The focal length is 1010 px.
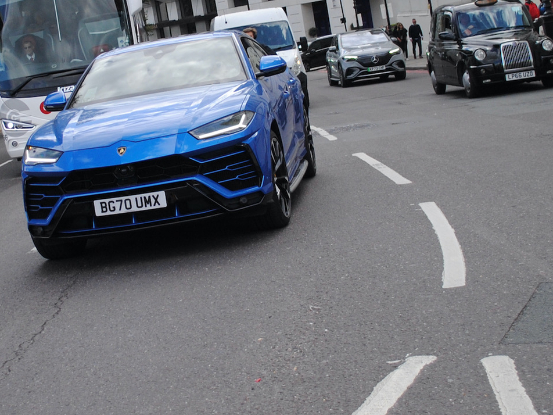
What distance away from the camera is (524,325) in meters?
5.03

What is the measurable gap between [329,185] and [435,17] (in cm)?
1240

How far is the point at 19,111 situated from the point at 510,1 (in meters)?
10.2

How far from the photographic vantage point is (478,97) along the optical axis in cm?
1976

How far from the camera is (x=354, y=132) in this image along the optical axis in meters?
15.7

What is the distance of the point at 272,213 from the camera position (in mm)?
8035

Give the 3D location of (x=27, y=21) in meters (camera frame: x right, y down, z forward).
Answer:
(-4.18, -3.12, 16.39)

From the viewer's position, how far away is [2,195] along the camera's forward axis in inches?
585

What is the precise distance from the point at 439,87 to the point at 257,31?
8.12 metres

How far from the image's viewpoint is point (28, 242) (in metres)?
9.52

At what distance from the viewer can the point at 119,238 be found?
8891 millimetres

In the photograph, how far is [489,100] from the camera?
18732 mm

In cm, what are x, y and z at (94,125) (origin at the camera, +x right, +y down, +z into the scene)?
(-141, -64, 769)

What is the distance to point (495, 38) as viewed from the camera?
19603 mm

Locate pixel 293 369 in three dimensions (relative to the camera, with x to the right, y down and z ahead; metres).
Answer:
(0.06, 0.74, 4.76)

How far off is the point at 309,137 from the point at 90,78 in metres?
2.51
